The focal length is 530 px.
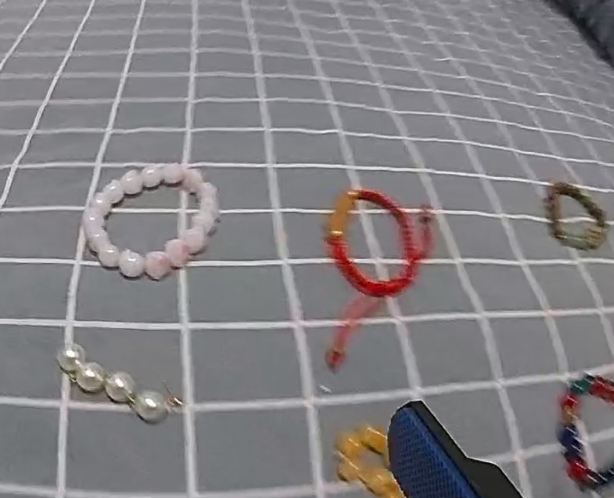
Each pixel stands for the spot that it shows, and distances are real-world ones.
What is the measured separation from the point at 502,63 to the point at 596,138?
0.422ft

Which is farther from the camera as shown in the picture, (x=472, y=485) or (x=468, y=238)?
(x=468, y=238)

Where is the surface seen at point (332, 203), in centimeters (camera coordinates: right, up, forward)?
(1.4, 2.5, 29.2)

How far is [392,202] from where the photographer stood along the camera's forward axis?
29.6 cm

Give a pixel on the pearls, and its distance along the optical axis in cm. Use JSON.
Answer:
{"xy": [113, 385], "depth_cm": 18.9}

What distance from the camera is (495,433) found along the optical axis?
0.22m

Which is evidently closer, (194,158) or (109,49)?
(194,158)

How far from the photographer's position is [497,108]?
1.396 ft

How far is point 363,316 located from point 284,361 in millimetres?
46

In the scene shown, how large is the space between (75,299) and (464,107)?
337mm

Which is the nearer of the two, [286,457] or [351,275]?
[286,457]

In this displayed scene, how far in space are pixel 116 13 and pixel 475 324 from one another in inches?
15.47

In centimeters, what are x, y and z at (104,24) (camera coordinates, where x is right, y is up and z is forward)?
(-16.6, 20.0, 40.4)

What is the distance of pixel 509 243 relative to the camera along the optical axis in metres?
0.31

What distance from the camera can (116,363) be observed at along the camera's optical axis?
0.657 ft

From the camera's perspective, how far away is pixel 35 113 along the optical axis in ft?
0.99

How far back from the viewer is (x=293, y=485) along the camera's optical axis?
18.7 centimetres

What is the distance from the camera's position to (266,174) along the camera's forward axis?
298mm
